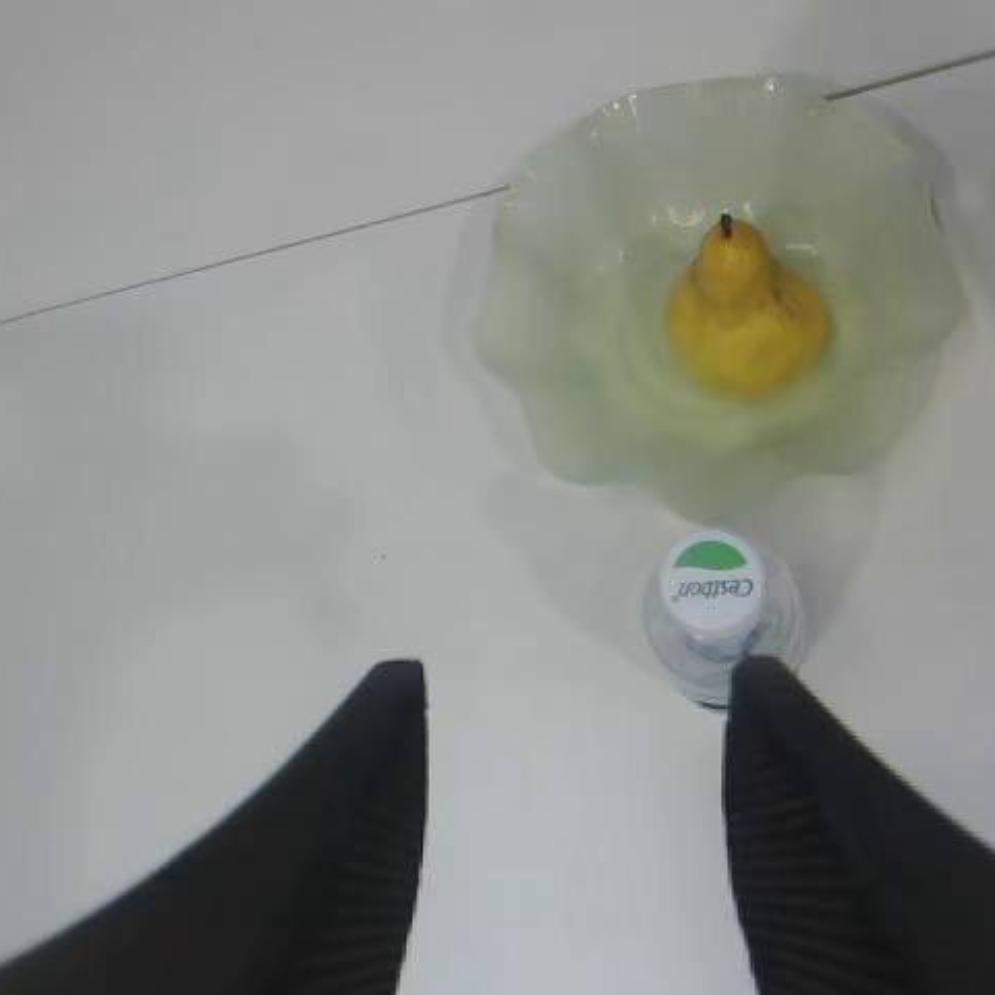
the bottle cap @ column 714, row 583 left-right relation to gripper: right
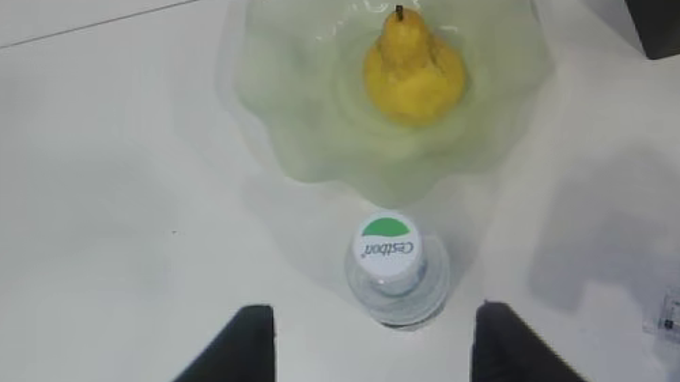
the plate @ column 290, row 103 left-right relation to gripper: left
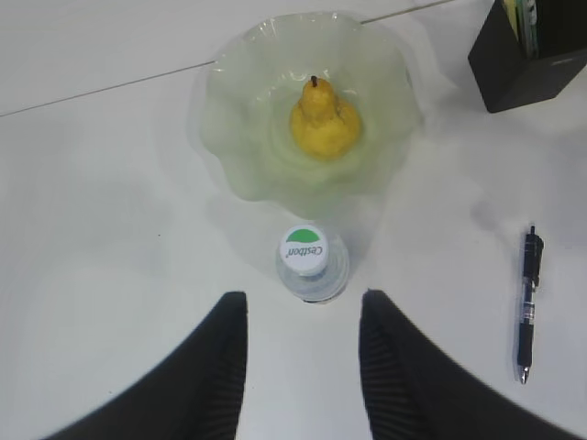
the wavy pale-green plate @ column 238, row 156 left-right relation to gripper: left
